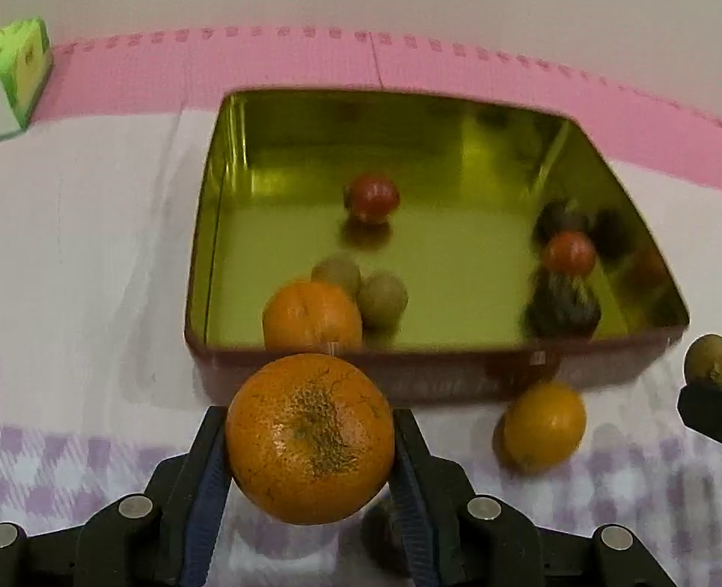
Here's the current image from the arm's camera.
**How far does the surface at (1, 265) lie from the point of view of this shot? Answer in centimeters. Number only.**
20.9

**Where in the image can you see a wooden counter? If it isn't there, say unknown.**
unknown

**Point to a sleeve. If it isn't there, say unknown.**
unknown

